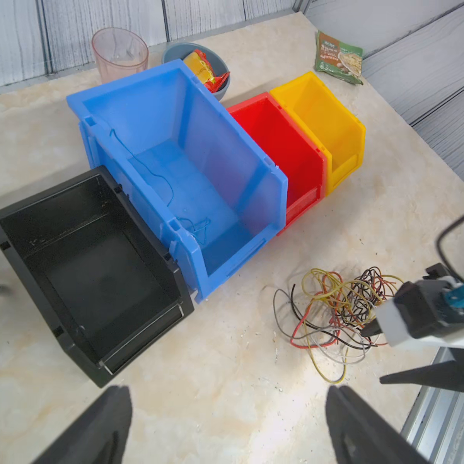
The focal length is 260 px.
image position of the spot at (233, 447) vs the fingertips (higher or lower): lower
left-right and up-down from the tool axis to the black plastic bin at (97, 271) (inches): left: 6, then down: 3
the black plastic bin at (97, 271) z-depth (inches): 12
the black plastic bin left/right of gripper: left
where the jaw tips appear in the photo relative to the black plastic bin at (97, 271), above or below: below
